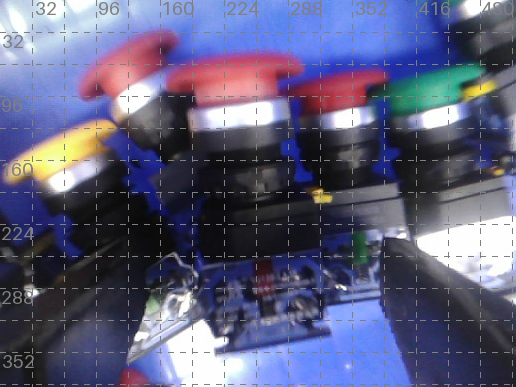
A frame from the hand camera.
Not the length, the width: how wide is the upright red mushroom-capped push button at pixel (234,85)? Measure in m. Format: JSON {"value_m": 0.011}
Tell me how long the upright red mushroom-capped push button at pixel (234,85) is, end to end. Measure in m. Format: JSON {"value_m": 0.035}
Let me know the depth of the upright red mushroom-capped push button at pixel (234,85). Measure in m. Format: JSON {"value_m": 0.100}
